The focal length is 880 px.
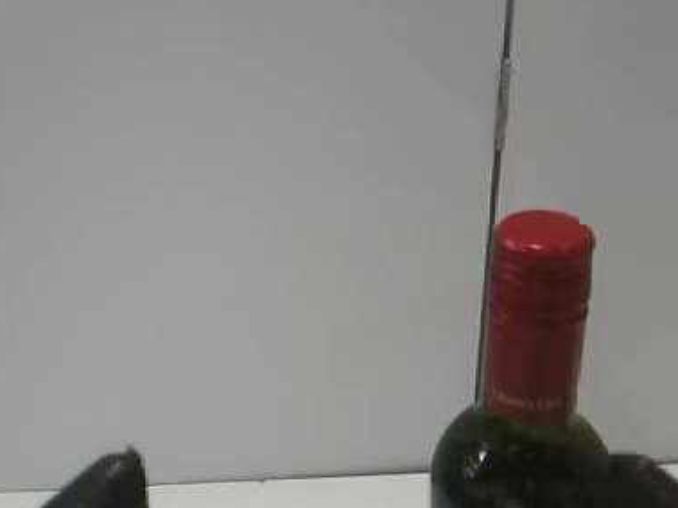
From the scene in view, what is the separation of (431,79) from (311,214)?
0.270 ft

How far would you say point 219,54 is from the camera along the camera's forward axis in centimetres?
37.8

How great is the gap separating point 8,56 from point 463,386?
0.269m

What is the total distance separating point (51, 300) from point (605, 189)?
0.882 feet

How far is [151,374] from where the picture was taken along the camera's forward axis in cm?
43.9

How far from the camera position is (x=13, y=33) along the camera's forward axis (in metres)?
0.368

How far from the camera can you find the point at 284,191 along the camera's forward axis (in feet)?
1.332

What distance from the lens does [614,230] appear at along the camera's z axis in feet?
1.420

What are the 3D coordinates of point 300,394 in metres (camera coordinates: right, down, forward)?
(-0.020, 0.072, 0.452)

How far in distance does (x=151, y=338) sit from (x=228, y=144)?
10.6 centimetres

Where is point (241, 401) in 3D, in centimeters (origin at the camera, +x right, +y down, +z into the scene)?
(-5.0, 7.6, 45.0)

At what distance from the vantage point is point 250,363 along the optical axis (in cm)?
44.2

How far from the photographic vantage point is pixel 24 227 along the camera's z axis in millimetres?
403

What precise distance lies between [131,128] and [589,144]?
0.681 feet

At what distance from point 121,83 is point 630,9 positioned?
0.720 feet

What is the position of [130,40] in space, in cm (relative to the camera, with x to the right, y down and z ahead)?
(-8.7, -8.8, 37.2)

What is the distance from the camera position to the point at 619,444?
485 millimetres

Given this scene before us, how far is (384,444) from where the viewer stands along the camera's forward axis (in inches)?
18.51
